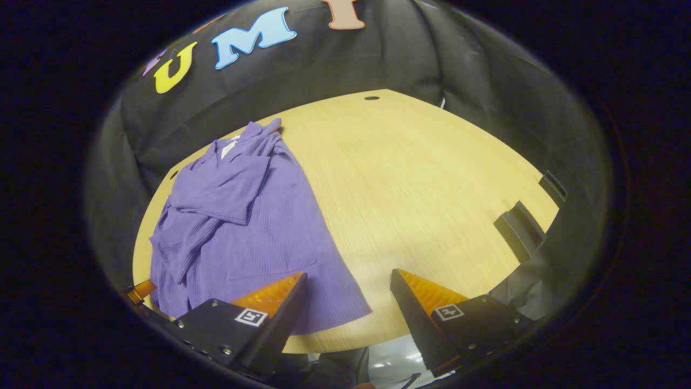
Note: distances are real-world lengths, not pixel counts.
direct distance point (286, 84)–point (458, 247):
72.8 cm
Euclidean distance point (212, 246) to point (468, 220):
32.4 cm
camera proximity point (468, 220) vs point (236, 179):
point (468, 220)
